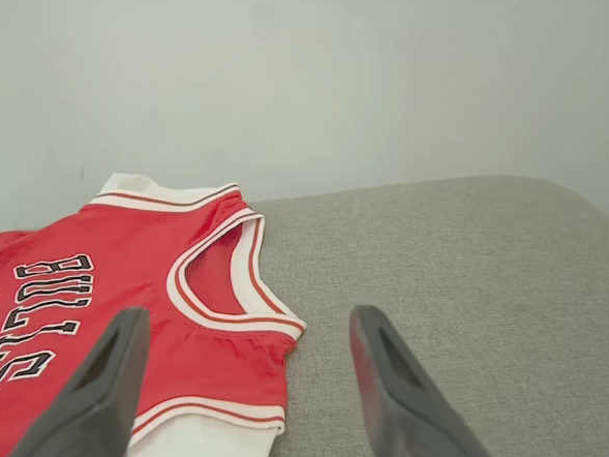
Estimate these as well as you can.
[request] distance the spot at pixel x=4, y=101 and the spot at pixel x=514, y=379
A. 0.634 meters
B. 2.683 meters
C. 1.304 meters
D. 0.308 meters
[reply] A. 0.634 meters
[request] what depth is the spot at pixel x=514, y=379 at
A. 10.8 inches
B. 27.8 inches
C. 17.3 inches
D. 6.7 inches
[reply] A. 10.8 inches
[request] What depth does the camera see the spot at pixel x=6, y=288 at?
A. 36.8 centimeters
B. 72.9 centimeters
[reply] A. 36.8 centimeters
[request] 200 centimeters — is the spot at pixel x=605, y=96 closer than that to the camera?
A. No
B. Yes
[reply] B. Yes
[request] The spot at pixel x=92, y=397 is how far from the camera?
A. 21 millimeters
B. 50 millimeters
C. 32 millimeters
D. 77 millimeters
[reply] D. 77 millimeters
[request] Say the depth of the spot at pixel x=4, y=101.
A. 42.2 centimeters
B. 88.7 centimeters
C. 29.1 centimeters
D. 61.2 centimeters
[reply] D. 61.2 centimeters
